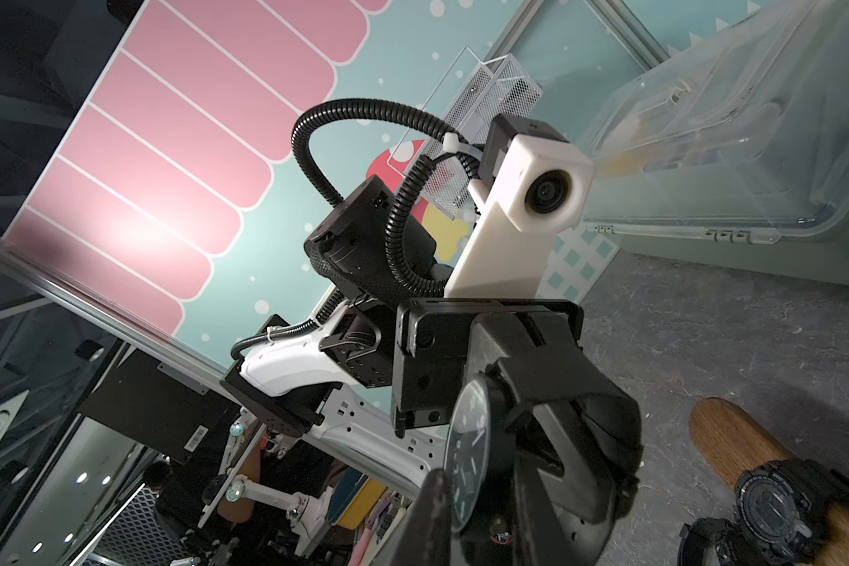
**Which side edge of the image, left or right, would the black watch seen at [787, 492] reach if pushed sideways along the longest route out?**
left

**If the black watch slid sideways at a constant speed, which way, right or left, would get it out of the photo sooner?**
right

